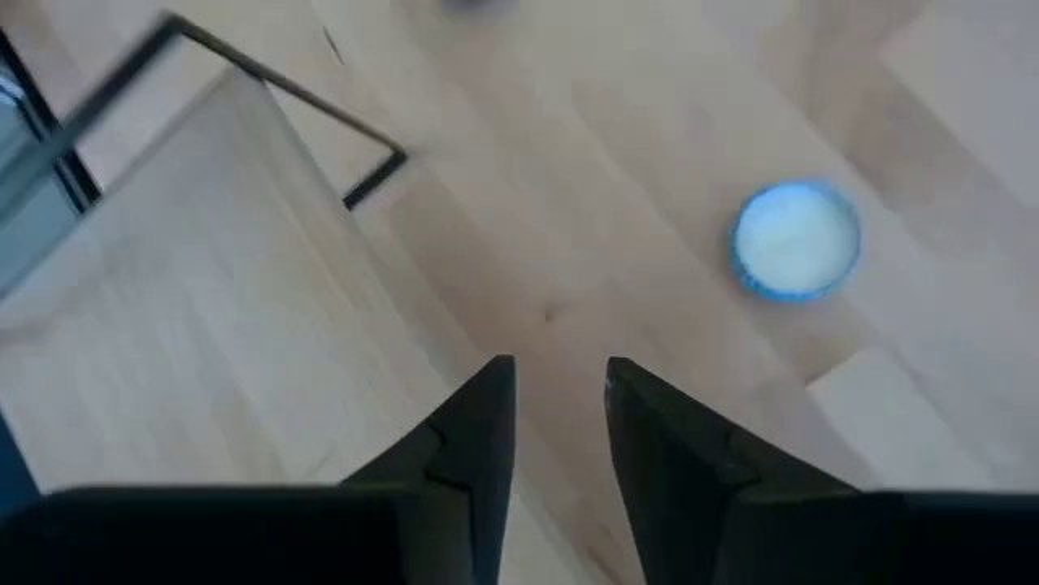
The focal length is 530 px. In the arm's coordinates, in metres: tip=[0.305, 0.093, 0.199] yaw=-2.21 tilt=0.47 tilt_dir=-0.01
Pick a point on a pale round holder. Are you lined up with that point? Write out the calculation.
Pale round holder: pixel (794, 238)
Spot straight below the gripper: (639, 327)
Error right in the image ≈ 0.079 m
Error up in the image ≈ 0.048 m
Image right, in the arm's axes = (cos(yaw), sin(yaw)) = (cos(-2.21), sin(-2.21)) = (-0.597, -0.803)
Image up, in the arm's axes = (-sin(yaw), cos(yaw)) = (0.803, -0.597)
Move = error right · image right + error up · image up = 0.079 · (-0.597, -0.803) + 0.048 · (0.803, -0.597) = (-0.009, -0.092) m
New position = tip + move = (0.305, 0.093) + (-0.009, -0.092) = (0.296, 0.001) m
Distance to move = √((-0.009)² + (-0.092)²) = 0.092 m
Lined up (within 0.02 m)? 0.092 ≥ 0.02, so no
